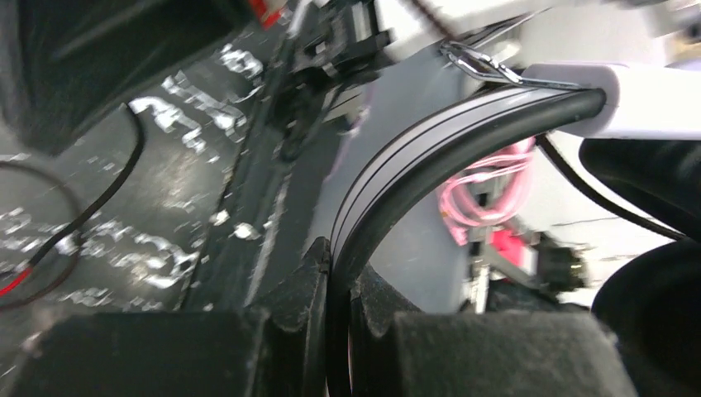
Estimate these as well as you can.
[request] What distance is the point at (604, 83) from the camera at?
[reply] About 8.5 cm.
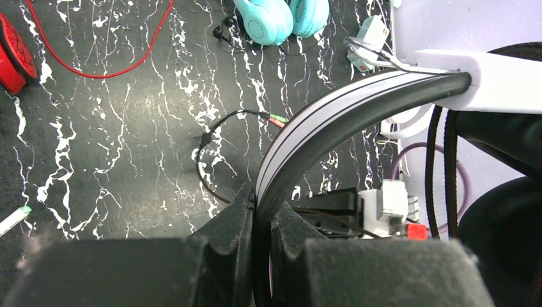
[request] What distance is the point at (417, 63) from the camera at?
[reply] About 10.1 cm.
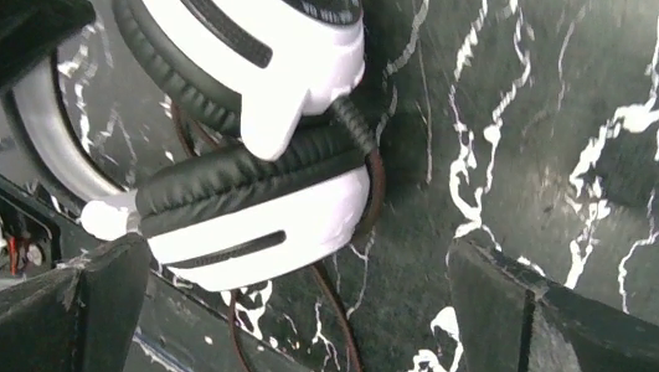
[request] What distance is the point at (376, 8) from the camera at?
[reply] About 25.6 cm.
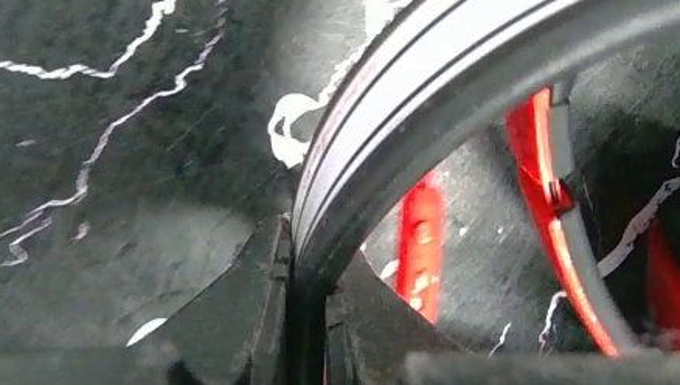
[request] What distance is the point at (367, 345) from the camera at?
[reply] About 7.8 cm.
